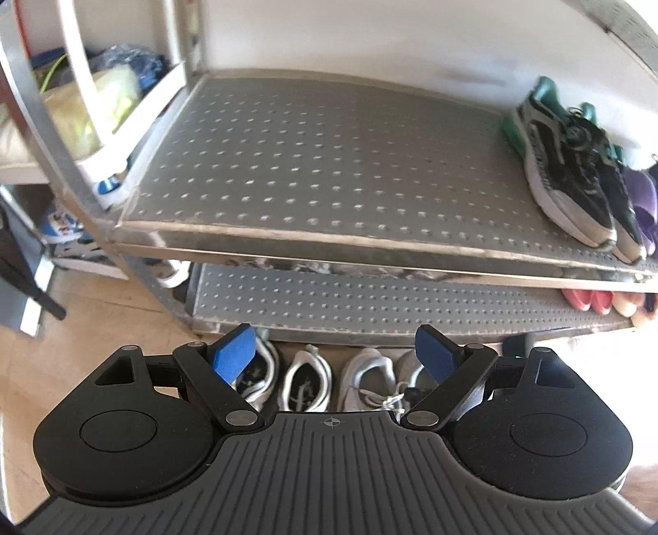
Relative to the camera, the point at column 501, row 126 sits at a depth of 0.398 m.
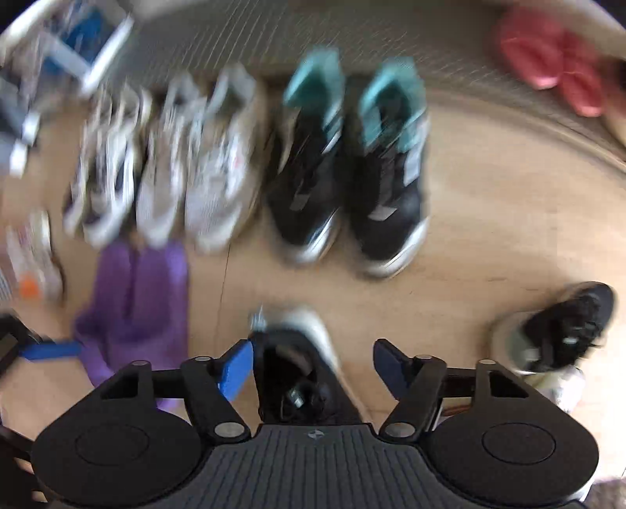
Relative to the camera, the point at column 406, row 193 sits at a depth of 0.277 m.
